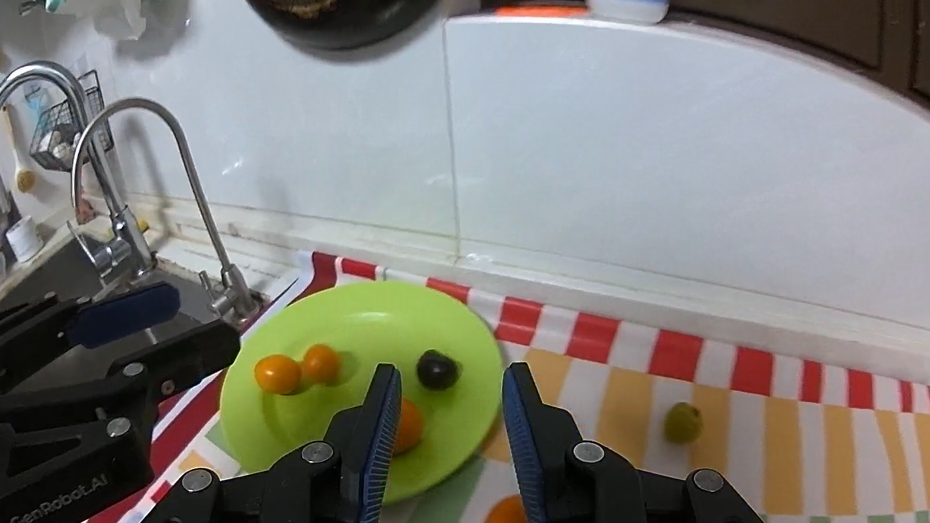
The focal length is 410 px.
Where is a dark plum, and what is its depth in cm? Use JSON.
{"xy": [437, 370], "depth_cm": 28.2}
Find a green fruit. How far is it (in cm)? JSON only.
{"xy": [684, 423], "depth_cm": 23.0}
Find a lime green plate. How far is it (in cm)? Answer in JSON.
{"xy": [285, 430], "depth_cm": 26.5}
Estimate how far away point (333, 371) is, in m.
0.30
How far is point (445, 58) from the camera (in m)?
0.27
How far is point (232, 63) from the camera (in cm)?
34.1
